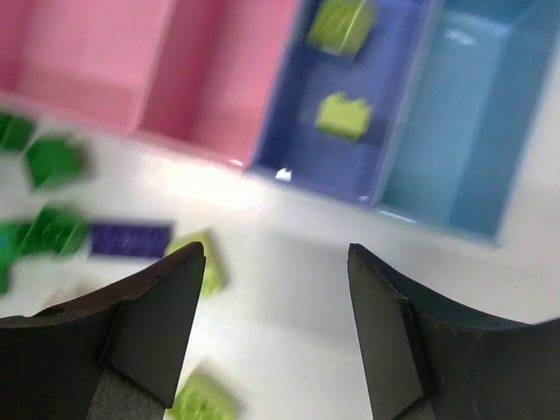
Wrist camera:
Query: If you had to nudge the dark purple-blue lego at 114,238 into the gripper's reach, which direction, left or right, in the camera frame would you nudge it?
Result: right
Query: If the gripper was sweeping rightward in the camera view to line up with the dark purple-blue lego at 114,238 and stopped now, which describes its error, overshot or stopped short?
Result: overshot
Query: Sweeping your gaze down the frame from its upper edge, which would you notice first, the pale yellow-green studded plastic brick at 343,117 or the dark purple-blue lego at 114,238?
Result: the pale yellow-green studded plastic brick
